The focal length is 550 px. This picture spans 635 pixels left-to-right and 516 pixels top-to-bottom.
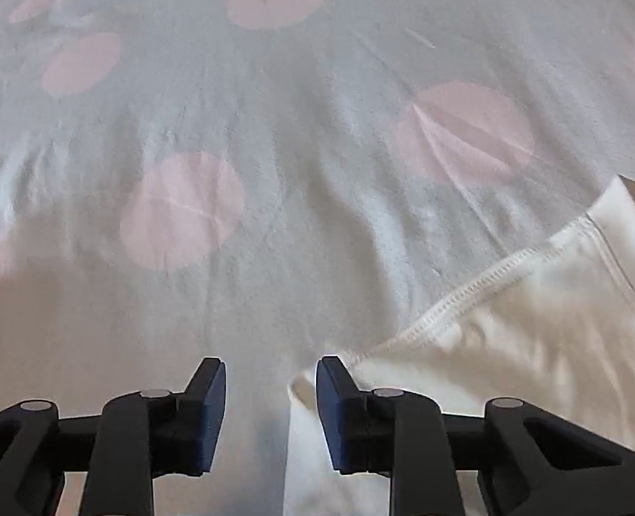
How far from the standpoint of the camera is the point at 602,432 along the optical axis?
0.581 ft

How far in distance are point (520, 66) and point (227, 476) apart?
0.258m

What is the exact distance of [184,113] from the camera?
310mm

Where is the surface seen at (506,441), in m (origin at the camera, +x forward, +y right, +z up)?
(0.085, 0.032, -0.031)

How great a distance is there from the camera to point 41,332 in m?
0.249

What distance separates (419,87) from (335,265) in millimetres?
118

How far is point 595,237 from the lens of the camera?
0.665ft

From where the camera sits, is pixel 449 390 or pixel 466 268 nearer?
pixel 449 390

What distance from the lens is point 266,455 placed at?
201mm

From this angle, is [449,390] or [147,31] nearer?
[449,390]

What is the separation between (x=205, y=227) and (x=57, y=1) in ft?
1.194

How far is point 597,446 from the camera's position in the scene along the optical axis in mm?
80

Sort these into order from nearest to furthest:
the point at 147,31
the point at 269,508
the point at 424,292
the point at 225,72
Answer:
the point at 269,508, the point at 424,292, the point at 225,72, the point at 147,31

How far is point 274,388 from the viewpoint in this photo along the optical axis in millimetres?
215

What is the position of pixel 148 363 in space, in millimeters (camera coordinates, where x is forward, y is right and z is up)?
(230, -74, -47)

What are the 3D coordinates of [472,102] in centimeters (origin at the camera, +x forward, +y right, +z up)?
(27.2, 8.3, 8.2)

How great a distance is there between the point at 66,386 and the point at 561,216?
0.241 metres

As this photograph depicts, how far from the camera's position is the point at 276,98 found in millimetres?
302

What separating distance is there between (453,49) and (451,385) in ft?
0.649

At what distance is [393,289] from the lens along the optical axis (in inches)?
8.96

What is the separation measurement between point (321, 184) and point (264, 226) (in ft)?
0.114

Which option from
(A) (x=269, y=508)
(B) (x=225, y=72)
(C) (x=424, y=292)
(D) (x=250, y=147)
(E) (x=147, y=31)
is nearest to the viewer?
(A) (x=269, y=508)

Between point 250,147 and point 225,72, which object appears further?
point 225,72
